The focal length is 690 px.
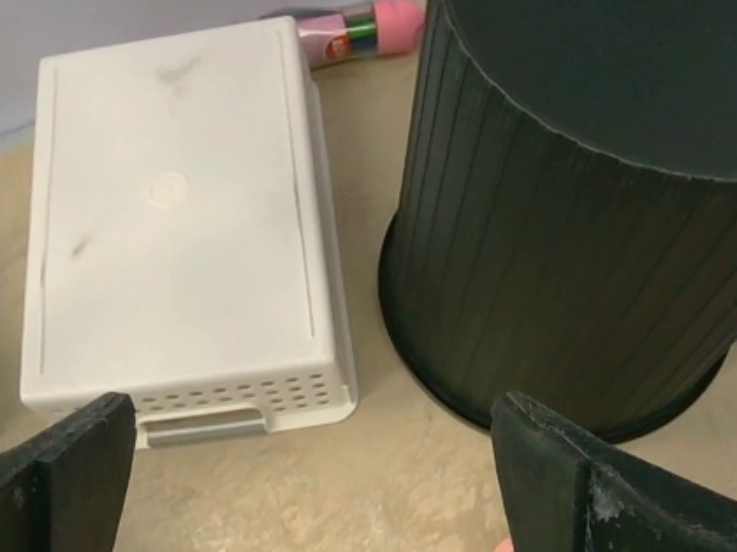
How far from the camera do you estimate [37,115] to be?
477 mm

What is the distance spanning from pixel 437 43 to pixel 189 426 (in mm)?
297

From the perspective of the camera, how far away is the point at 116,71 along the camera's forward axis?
489 mm

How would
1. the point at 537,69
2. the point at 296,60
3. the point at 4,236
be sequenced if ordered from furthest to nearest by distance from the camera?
the point at 4,236
the point at 296,60
the point at 537,69

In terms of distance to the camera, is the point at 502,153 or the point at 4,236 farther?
the point at 4,236

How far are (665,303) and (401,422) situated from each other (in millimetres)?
220

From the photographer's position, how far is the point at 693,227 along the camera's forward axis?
9.21 inches

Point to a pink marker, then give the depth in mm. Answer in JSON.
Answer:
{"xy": [359, 27], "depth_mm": 562}

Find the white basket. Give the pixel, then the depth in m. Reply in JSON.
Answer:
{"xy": [180, 227], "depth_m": 0.432}

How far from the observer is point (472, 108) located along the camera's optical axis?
0.817 ft

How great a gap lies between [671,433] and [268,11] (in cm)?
46.5

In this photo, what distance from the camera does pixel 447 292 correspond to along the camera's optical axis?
0.354 meters

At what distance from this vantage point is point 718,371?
463 millimetres

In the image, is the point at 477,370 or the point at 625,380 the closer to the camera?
the point at 625,380

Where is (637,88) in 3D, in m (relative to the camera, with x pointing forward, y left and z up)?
(0.229, -0.085, 0.059)

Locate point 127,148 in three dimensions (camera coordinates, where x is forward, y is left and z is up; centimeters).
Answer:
(45.9, 16.2, 8.5)

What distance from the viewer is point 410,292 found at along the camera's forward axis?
40.9cm

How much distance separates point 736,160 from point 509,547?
0.287 m

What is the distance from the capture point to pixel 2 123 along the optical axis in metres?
0.579
